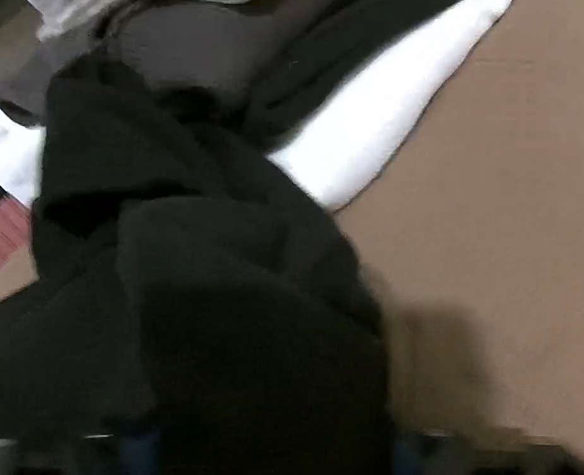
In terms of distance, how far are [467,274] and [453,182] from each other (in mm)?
57

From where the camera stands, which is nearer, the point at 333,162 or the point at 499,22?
the point at 333,162

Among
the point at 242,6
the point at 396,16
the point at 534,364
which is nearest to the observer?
the point at 534,364

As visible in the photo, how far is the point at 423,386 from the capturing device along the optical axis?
14.2 cm

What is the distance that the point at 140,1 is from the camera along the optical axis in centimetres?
23.3

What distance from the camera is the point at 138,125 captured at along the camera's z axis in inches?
7.97

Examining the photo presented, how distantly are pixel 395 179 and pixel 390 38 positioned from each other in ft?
0.305

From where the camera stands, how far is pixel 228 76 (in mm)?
211

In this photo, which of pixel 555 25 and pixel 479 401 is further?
pixel 555 25

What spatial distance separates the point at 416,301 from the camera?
16.8cm

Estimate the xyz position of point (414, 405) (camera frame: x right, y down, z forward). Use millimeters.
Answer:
(39, 52, 139)

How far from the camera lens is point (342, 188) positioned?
232 millimetres

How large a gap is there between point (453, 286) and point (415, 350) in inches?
1.13

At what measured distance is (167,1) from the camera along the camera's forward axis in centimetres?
22.3

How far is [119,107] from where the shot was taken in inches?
8.11

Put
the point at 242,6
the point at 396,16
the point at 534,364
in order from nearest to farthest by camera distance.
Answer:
the point at 534,364 < the point at 242,6 < the point at 396,16

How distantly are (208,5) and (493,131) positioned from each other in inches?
6.00

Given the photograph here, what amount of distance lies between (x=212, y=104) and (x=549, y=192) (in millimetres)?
152

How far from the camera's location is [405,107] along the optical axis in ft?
0.838

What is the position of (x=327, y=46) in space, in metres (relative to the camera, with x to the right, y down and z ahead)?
(0.019, -0.099, 0.230)

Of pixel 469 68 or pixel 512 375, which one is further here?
pixel 469 68

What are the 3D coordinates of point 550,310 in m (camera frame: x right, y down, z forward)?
(0.085, 0.021, 0.136)

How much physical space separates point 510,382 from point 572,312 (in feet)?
0.105
